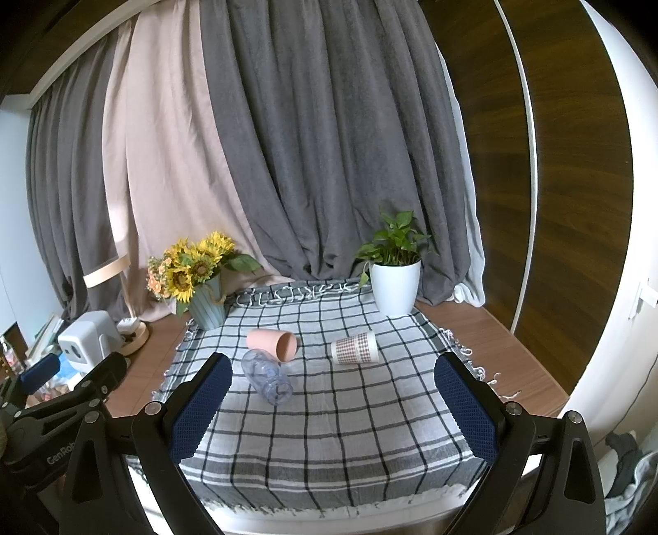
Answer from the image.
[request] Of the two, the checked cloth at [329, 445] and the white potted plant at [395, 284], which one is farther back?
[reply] the white potted plant
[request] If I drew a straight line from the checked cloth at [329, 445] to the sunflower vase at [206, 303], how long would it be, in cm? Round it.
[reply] roughly 51 cm
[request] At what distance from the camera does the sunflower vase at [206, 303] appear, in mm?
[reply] roughly 660 mm
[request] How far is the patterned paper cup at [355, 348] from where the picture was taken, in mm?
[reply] roughly 502 mm
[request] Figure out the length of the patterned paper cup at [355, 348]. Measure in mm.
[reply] roughly 96 mm
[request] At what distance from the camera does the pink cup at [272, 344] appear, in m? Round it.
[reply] roughly 0.53 m
